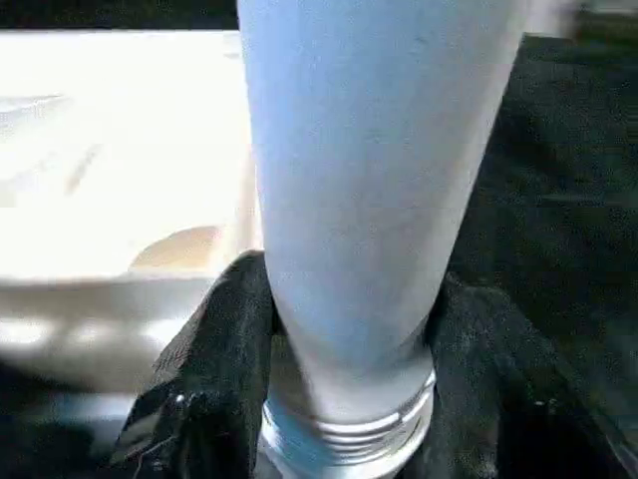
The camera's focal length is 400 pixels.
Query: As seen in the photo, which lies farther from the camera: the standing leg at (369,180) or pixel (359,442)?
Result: pixel (359,442)
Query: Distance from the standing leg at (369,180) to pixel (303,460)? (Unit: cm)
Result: 9.5 cm
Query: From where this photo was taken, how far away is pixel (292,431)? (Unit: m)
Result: 0.114 m
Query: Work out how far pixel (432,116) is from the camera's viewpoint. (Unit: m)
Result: 0.058 m
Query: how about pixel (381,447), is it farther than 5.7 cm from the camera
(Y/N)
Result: Y
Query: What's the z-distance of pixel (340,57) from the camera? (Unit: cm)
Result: 5.3 cm
